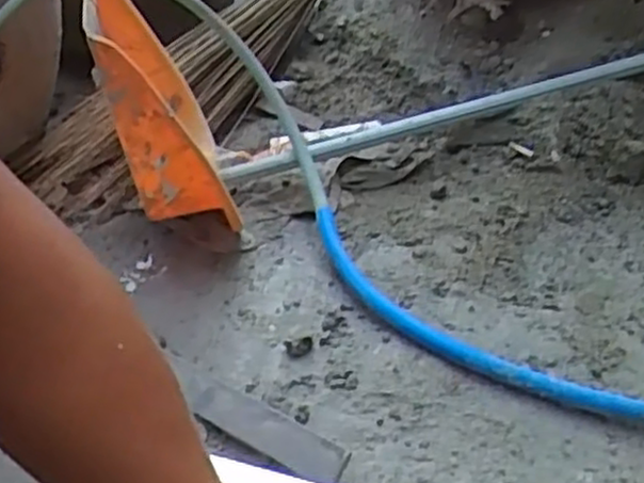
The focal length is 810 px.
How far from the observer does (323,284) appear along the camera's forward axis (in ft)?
2.756

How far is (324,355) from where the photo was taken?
760 millimetres

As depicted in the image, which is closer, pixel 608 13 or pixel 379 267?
pixel 379 267

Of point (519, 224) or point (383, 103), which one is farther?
point (383, 103)

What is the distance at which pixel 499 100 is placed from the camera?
3.305 ft

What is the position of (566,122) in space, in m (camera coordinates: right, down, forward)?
(0.300, -0.146, 0.990)

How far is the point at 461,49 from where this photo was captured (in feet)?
3.582

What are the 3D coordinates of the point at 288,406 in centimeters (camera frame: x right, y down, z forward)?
(-2.9, 14.4, 71.0)

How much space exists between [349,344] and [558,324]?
200 millimetres

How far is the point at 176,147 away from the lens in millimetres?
787

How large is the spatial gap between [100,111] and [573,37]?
614 mm

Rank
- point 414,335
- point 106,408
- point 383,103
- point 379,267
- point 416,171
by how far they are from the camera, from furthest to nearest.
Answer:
point 383,103
point 416,171
point 379,267
point 414,335
point 106,408

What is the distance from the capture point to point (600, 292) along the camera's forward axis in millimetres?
823

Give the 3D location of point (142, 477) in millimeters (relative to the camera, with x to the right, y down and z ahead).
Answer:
(-73, 96, 332)

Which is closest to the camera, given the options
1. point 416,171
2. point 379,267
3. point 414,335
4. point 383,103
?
point 414,335

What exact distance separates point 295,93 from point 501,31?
0.295 m

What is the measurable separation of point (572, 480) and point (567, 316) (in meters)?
0.191

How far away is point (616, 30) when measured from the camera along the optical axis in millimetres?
1043

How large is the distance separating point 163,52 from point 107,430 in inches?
30.25

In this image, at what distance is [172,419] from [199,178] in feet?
1.629

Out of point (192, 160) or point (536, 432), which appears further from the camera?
point (192, 160)

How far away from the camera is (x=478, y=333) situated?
0.758 metres

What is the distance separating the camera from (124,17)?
979 mm
